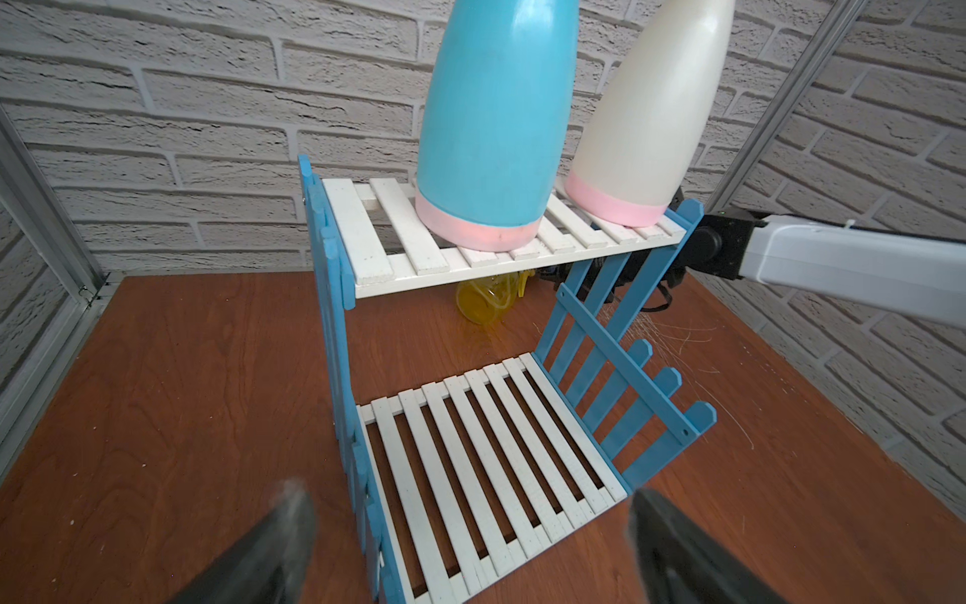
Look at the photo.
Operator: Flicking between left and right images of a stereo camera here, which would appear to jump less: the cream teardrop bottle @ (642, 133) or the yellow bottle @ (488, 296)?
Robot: The yellow bottle.
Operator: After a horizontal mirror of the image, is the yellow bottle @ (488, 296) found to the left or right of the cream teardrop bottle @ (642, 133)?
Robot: Right.
